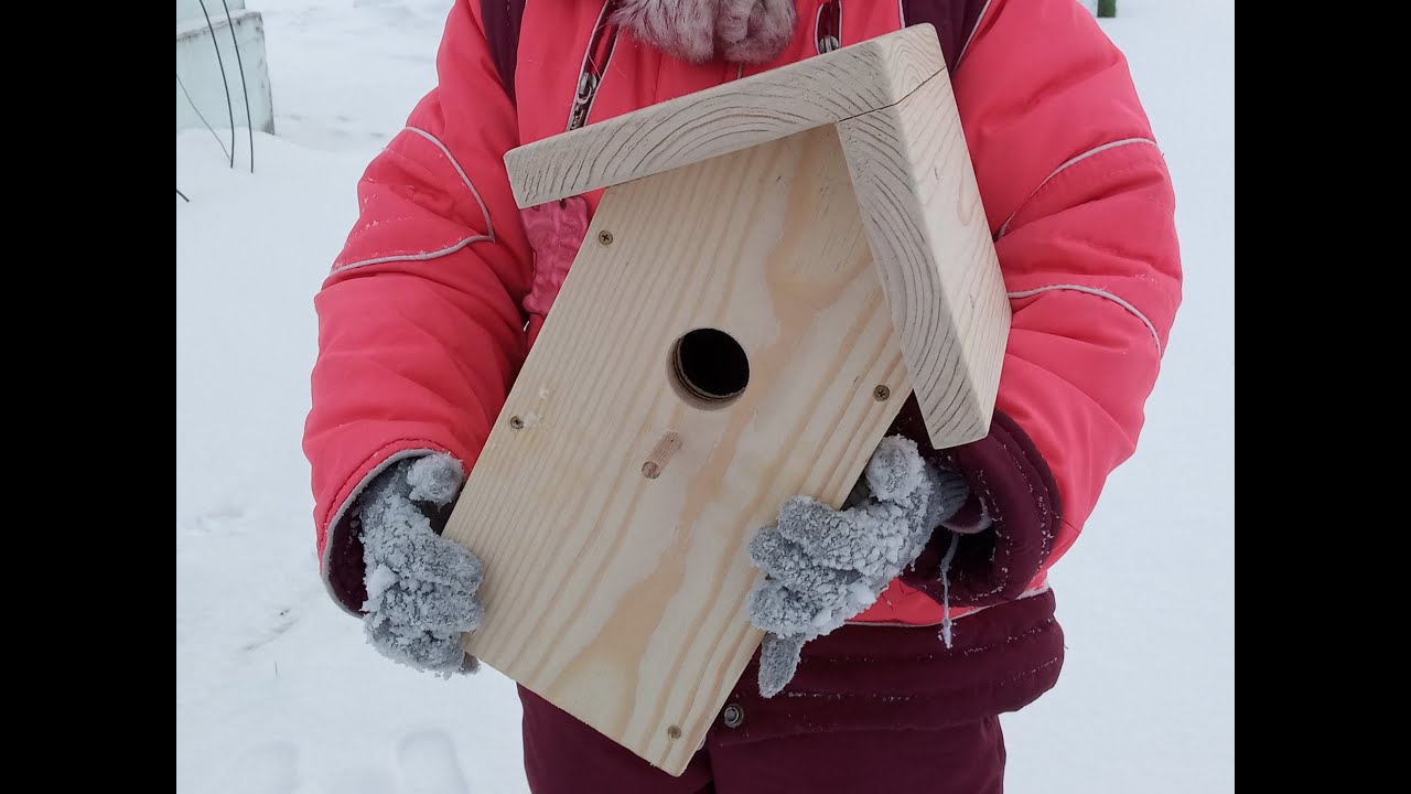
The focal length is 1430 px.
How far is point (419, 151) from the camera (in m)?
0.772
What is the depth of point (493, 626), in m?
0.694
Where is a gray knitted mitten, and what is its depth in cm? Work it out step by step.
Pixel: (842, 551)
Endpoints: (761, 693), (930, 467)
Size in pixels = sqrt((930 - 761)^2 + (693 - 467)^2) = 282 px
True size ≈ 12.1 cm
Distance = focal length * true size / size in pixels = 1430 * 12.1 / 282 = 61.4 cm
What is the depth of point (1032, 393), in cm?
64.8
